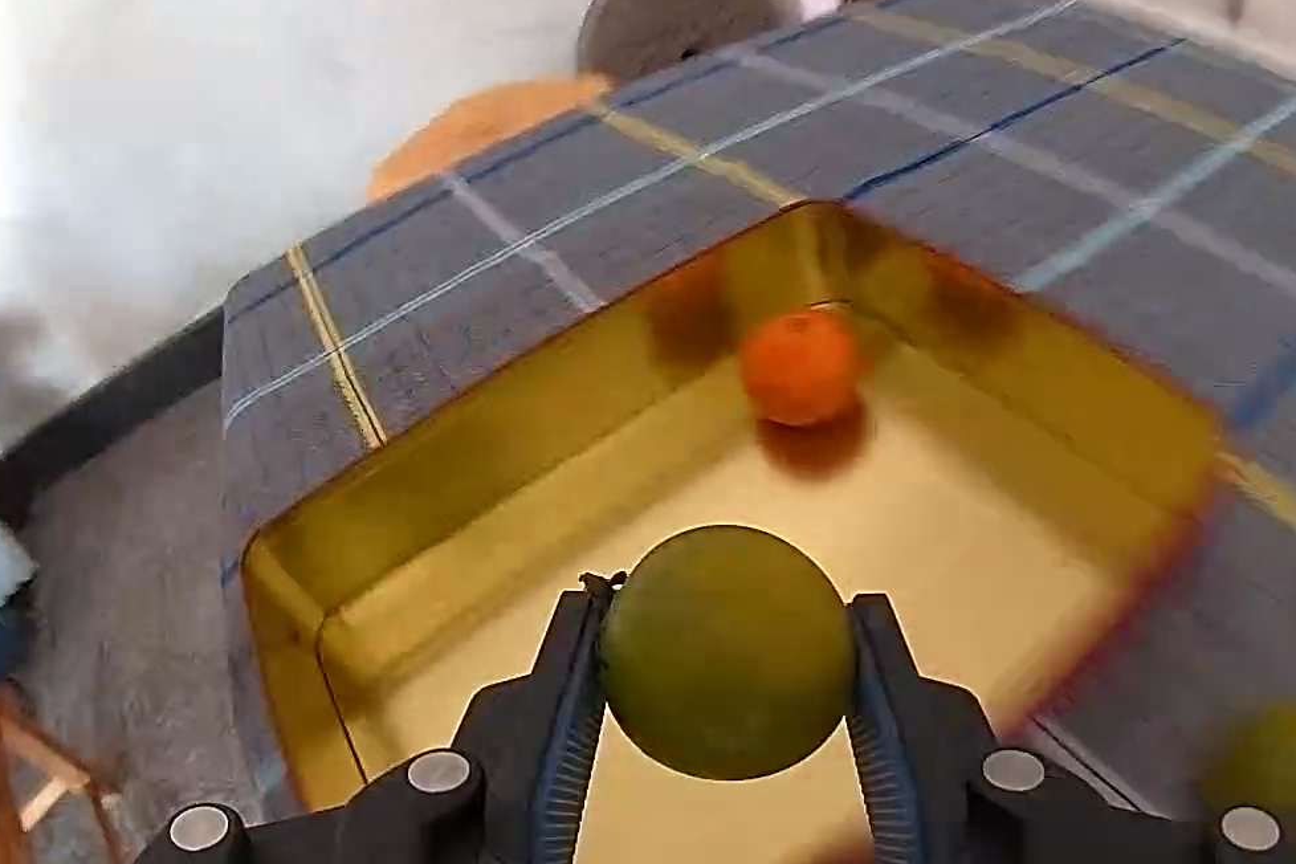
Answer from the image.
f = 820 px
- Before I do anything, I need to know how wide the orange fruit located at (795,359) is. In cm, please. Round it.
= 4
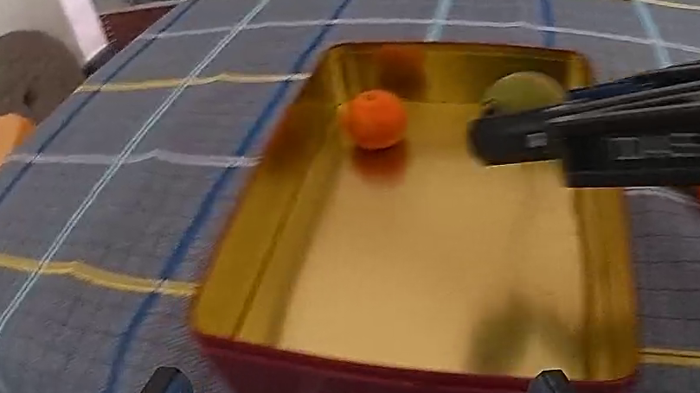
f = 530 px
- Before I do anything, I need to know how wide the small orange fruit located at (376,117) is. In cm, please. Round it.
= 4
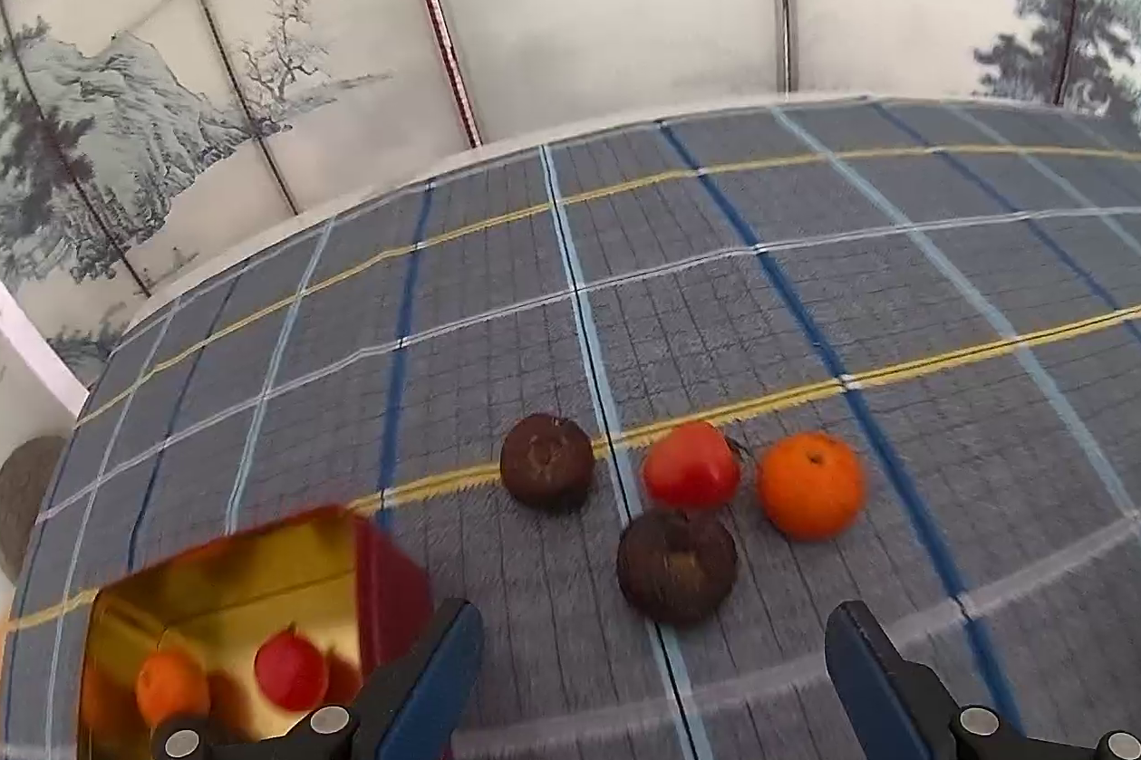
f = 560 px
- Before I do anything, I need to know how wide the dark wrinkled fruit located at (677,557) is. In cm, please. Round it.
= 4
